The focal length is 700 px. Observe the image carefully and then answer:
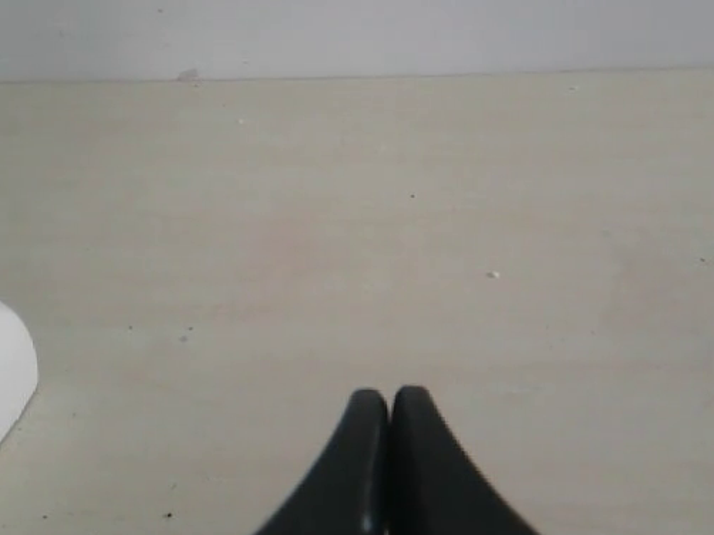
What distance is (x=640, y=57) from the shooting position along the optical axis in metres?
0.621

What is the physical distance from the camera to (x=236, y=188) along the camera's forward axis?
1.669 ft

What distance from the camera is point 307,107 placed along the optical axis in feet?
2.001

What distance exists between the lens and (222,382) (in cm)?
35.8

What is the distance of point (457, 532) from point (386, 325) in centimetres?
30.6

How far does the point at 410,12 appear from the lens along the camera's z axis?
616 mm

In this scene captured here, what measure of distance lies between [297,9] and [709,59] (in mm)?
371

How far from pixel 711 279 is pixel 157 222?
348mm

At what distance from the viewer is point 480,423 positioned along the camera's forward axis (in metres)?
0.323

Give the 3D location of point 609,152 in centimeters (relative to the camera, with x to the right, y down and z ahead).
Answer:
(18.7, -8.5, 51.1)

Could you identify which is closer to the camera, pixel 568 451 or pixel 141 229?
pixel 568 451

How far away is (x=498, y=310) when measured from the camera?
383mm

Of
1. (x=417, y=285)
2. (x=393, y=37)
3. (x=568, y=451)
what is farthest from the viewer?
(x=393, y=37)

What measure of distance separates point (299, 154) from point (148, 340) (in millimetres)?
212

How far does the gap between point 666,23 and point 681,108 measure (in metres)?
0.094

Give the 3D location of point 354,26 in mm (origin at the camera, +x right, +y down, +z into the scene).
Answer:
(-2, -218, 630)

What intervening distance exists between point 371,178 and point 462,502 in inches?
17.11

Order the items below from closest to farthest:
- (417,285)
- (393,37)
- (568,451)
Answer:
(568,451) → (417,285) → (393,37)

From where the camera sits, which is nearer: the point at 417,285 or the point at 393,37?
the point at 417,285

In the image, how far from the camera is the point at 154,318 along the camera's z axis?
402 millimetres

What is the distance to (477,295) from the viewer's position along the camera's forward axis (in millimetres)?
395

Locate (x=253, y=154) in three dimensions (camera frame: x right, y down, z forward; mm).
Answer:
(-80, -88, 548)
